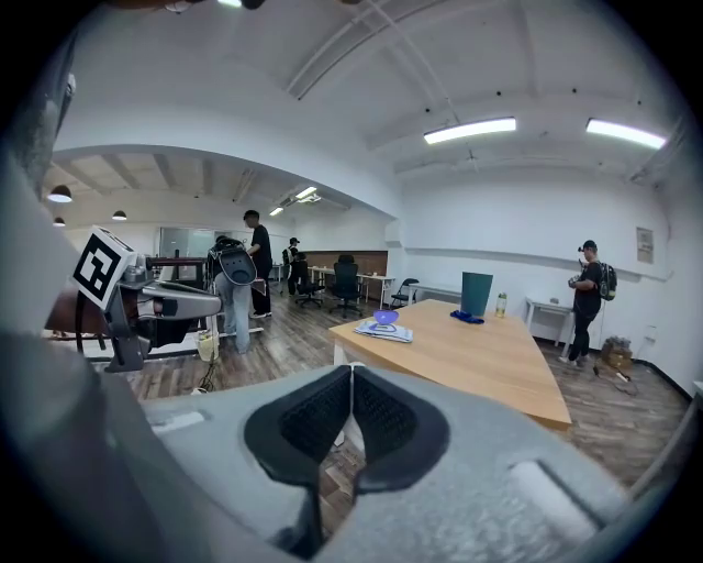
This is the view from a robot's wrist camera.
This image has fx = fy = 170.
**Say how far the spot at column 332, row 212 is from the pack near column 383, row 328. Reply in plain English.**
Around 5.55 m.

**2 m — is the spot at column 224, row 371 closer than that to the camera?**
Yes

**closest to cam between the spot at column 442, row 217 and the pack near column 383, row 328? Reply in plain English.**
Closer: the pack near column 383, row 328

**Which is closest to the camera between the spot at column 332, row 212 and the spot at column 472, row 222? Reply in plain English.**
The spot at column 472, row 222.

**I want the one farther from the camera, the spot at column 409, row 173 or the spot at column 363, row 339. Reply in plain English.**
The spot at column 409, row 173 sits farther back.

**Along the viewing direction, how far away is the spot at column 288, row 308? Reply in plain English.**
It's roughly 3.26 m from the lens.

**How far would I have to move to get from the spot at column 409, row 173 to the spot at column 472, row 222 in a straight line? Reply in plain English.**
About 1.72 m.

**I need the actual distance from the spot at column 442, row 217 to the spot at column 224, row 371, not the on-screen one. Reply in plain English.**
Somewhere around 4.15 m.

